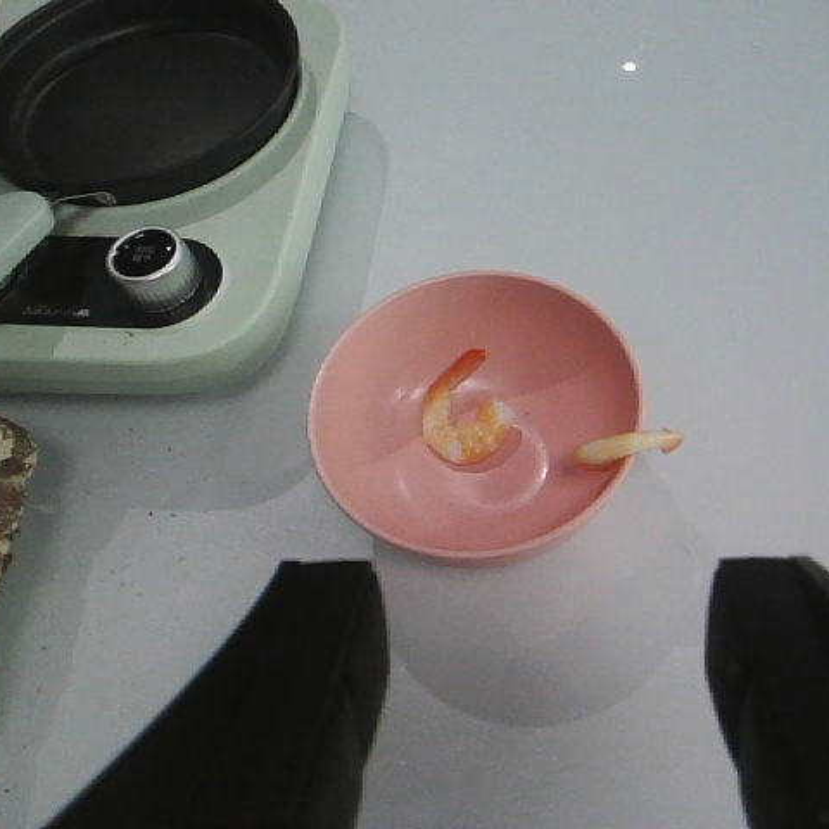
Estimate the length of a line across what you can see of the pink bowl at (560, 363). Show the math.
True span ≈ 12.8 cm
Opposite edges: (369, 309), (580, 520)
Span in the image = sqrt((580 - 369)^2 + (520 - 309)^2) = 298 px
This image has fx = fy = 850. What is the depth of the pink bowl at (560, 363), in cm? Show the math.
Distance = focal length * true span / span in the image = 850 * 12.8 / 298 = 36.5 cm
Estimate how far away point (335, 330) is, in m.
0.437
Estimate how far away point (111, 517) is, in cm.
38.6
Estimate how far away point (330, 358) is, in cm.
35.5
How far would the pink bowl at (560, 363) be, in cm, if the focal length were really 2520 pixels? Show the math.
Distance = focal length * true span / span in the image = 2520 * 12.8 / 298 = 108.2 cm
